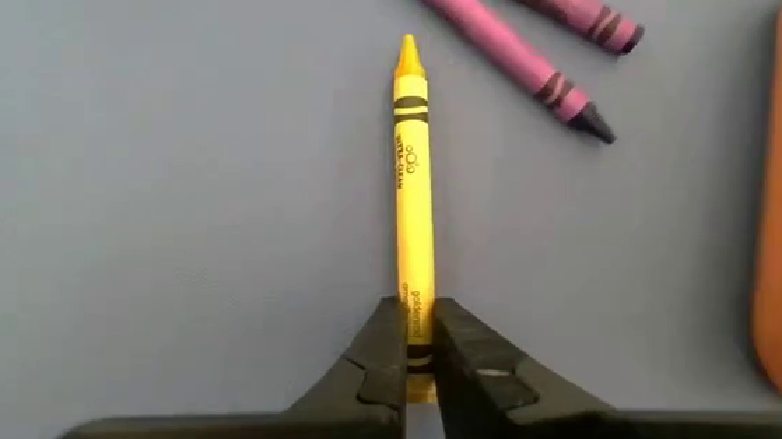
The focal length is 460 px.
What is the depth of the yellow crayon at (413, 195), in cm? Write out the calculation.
Physical size ≈ 9.2 cm
Endpoints: (410, 35), (419, 401)
Apparent size = √((419 - 410)² + (401 - 35)²) = 366 px
Depth = focal length · physical size / apparent size = 460 · 9.2 / 366 = 11.6 cm
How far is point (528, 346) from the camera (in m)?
0.12
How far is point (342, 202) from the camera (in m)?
0.12
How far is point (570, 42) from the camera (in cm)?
13.2
